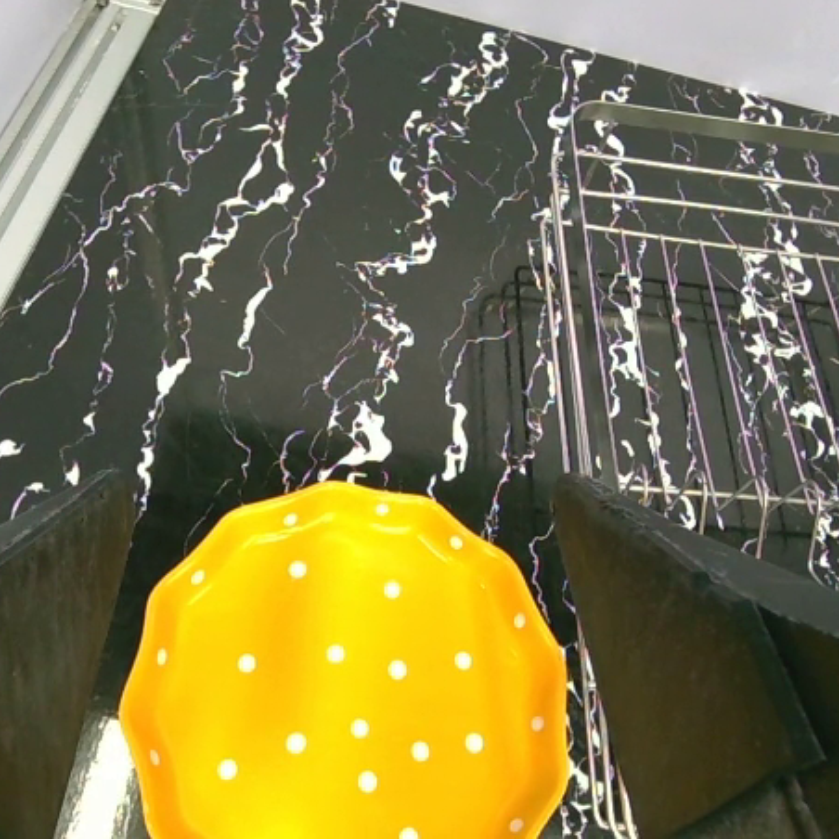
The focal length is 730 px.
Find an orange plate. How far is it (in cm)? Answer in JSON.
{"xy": [348, 672], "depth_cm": 33.3}
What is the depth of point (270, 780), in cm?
30.5
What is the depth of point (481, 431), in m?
0.446
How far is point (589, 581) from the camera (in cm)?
12.8
